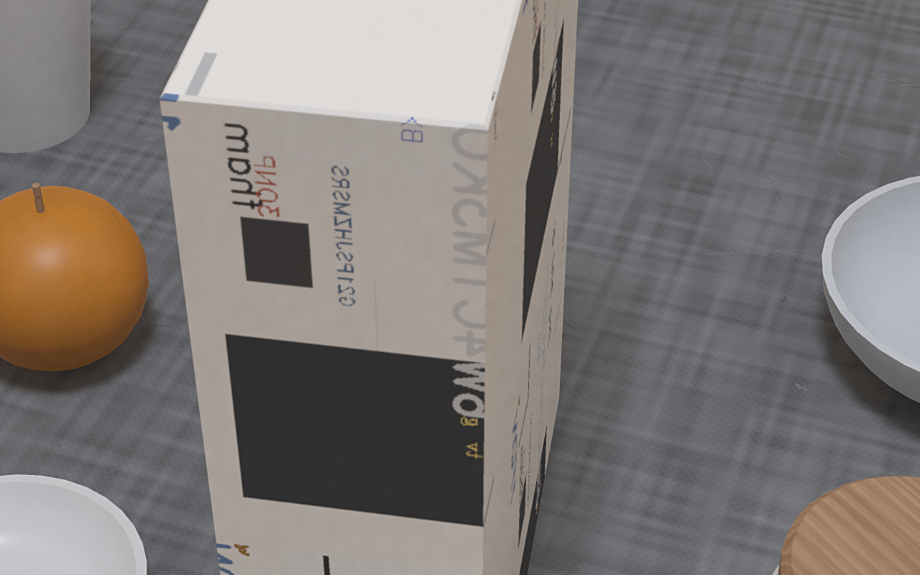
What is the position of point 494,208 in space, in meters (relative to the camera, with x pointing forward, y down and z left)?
(0.365, -0.015, -0.007)

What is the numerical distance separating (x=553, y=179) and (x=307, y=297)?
136 mm

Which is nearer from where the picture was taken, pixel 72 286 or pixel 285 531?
pixel 285 531

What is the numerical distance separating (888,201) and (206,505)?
0.829 feet

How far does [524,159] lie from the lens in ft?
1.353

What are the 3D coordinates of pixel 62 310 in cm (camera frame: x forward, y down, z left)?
(58.7, 0.7, 12.4)

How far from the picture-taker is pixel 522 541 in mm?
525

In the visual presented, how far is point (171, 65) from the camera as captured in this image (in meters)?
0.759

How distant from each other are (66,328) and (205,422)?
200mm

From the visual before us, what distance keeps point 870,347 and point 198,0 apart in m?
0.349

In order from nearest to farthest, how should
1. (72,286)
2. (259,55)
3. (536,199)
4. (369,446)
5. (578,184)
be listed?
1. (259,55)
2. (369,446)
3. (536,199)
4. (72,286)
5. (578,184)

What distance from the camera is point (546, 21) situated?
0.429 m

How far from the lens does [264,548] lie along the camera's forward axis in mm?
427

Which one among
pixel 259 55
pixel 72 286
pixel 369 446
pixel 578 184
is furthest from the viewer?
pixel 578 184

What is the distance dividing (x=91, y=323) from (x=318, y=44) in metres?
0.256

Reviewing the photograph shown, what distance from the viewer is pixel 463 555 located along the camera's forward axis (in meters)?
0.417

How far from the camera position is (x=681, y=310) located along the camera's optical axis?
64.5cm

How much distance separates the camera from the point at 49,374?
62.1cm

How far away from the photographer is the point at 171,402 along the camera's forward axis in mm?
611

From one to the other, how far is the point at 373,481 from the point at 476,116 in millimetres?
100

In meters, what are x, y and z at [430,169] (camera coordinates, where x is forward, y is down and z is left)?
(0.348, -0.022, 0.006)

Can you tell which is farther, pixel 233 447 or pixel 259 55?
pixel 233 447

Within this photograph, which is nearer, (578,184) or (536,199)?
(536,199)
